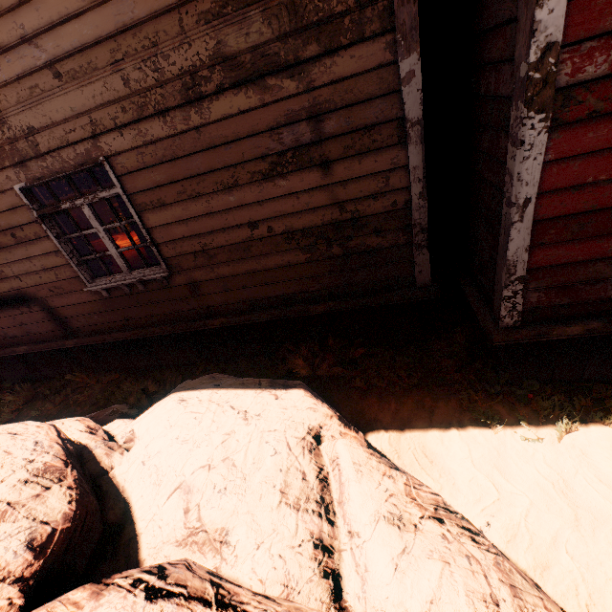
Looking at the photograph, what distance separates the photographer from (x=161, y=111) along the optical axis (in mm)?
3096

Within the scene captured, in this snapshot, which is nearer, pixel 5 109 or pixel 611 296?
pixel 611 296

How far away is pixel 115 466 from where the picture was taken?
2900 mm

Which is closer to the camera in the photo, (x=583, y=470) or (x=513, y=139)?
(x=513, y=139)

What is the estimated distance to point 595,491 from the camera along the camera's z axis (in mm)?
2555

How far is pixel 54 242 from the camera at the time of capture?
166 inches

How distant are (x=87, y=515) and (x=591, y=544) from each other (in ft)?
12.1

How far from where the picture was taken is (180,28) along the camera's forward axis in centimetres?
271

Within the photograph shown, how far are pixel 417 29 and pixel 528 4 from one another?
98 cm

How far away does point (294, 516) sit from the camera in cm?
211

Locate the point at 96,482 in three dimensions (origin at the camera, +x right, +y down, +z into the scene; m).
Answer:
(-1.84, 1.55, 2.68)

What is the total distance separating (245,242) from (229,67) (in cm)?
173

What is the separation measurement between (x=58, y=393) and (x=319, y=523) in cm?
609

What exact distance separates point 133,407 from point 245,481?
3009mm

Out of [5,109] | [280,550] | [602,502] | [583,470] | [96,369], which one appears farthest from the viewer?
[96,369]

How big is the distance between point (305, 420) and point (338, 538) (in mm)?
986

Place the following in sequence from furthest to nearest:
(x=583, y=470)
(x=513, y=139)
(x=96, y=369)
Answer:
(x=96, y=369)
(x=583, y=470)
(x=513, y=139)

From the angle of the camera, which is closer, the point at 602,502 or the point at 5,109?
the point at 602,502

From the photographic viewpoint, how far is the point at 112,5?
8.79 ft

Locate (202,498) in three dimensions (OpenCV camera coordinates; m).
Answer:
(-0.78, 1.44, 2.29)

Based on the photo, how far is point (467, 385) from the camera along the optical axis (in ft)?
12.1

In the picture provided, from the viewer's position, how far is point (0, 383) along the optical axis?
6453mm

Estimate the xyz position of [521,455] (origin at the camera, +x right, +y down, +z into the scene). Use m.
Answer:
(2.07, 1.44, 2.94)
